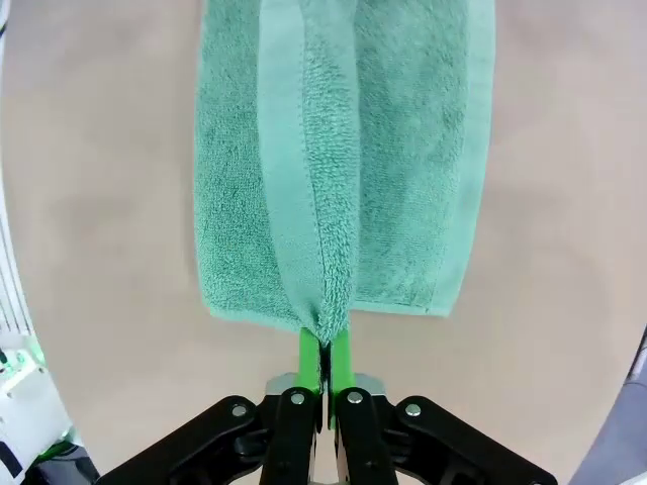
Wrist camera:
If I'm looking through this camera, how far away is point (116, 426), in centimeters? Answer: The estimated depth of point (116, 426) from the camera is 29.6 cm.
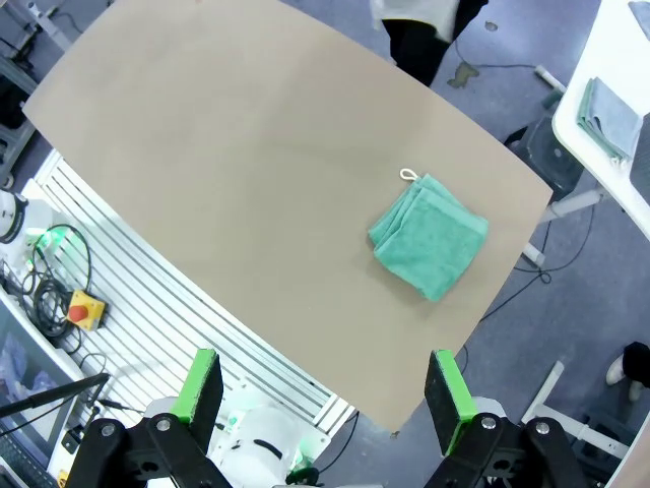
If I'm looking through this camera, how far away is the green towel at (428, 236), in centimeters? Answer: The estimated depth of the green towel at (428, 236) from the camera is 64.2 cm.
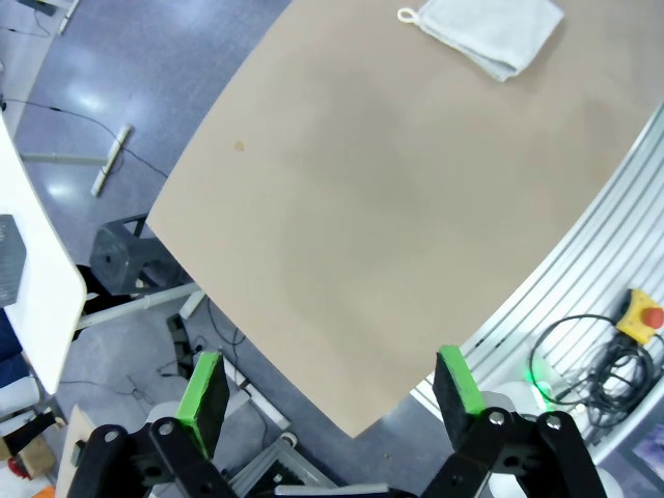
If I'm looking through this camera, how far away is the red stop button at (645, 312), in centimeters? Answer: The estimated depth of the red stop button at (645, 312) from the camera is 48.8 cm.
